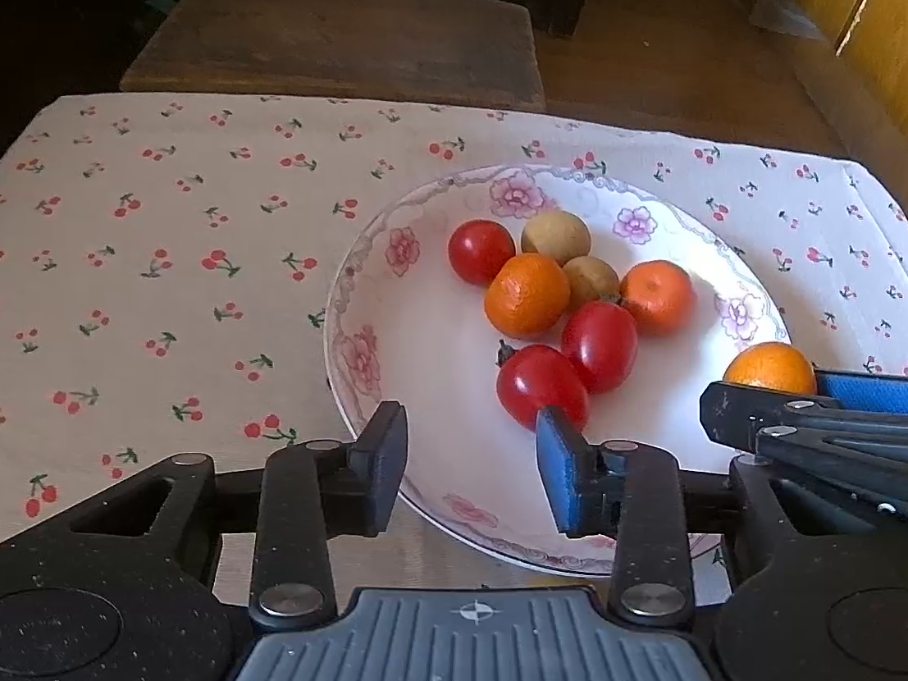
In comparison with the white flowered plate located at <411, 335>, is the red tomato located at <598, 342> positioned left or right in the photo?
right

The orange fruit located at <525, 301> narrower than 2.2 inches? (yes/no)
Yes.

